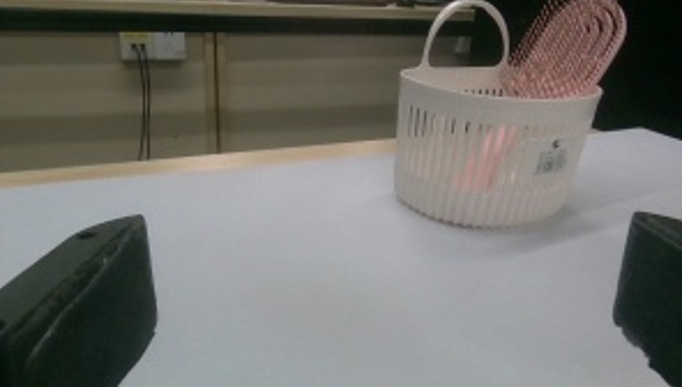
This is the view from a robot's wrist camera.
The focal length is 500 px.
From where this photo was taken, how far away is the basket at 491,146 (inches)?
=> I'd estimate 13.5 in.
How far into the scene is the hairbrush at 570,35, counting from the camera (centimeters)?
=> Roughly 40.4 cm from the viewpoint.
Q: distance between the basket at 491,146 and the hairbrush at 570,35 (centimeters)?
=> Straight line: 13.8 cm.
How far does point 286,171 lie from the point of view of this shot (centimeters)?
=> Point 286,171 sits about 44.6 cm away.
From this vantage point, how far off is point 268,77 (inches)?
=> 61.9 in.
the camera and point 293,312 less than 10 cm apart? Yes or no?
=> no
